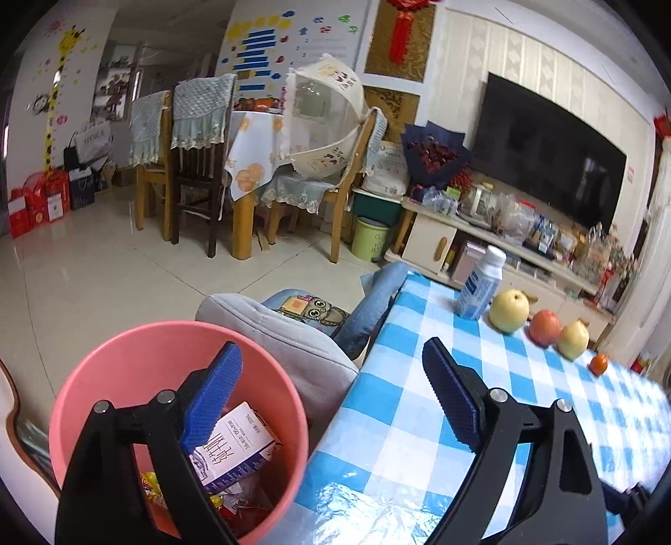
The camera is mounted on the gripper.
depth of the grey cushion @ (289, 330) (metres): 0.30
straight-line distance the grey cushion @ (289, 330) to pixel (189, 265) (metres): 1.14
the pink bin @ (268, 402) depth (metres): 0.21
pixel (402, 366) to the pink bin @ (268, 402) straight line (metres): 0.17
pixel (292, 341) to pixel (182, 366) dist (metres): 0.13
